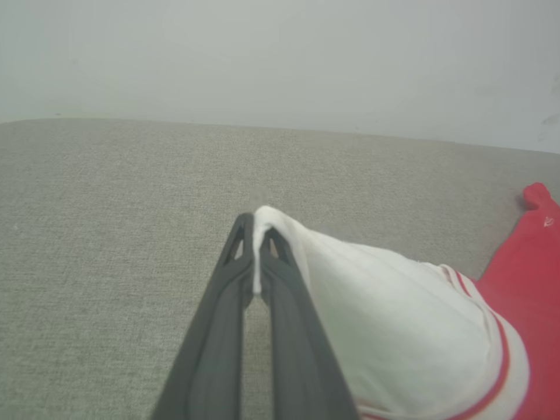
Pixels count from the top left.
the spot at (x=230, y=108) z distance from camera - 58.6 centimeters
the spot at (x=311, y=110) camera distance - 60.8 centimeters
the spot at (x=91, y=88) camera distance - 53.4 centimeters
distance from camera to the spot at (x=358, y=52) - 54.5 centimeters
the spot at (x=347, y=117) distance from lens - 62.6 centimeters
real distance the spot at (x=337, y=87) to the spot at (x=91, y=88) - 49.4 centimeters
